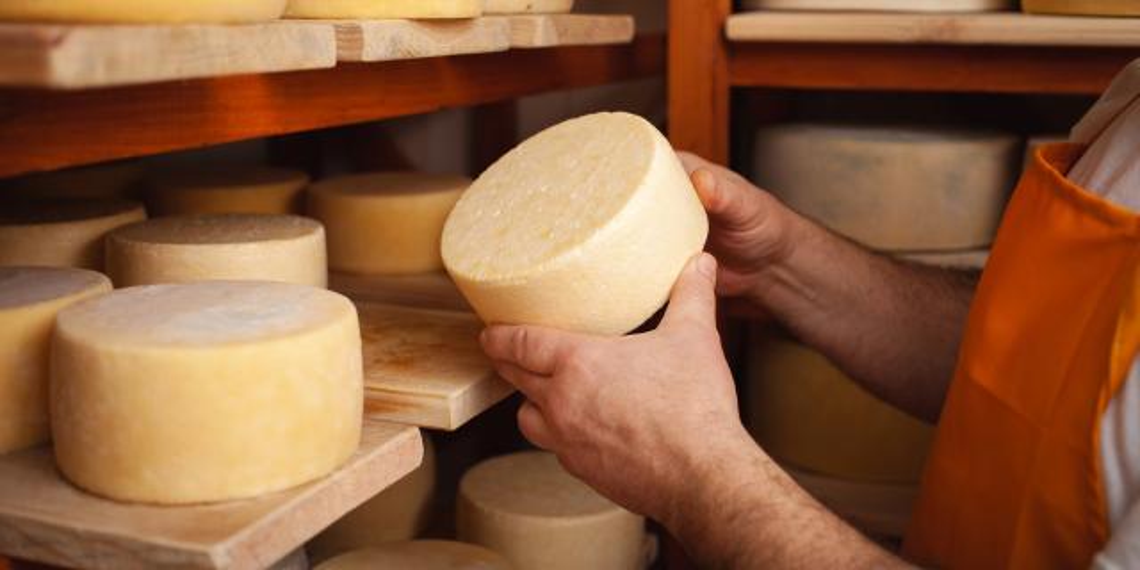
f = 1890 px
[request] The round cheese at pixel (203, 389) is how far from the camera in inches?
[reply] 44.6
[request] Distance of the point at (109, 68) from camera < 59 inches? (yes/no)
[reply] yes
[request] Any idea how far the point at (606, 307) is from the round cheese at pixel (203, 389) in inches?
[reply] 12.5
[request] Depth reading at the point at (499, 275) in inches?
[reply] 51.4
